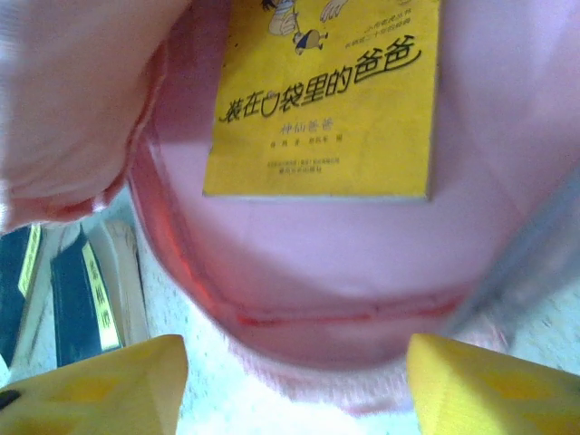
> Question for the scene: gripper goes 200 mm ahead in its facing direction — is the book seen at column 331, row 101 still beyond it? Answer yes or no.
No.
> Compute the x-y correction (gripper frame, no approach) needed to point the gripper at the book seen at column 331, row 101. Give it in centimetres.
Right by 2.0 cm, then up by 4.5 cm.
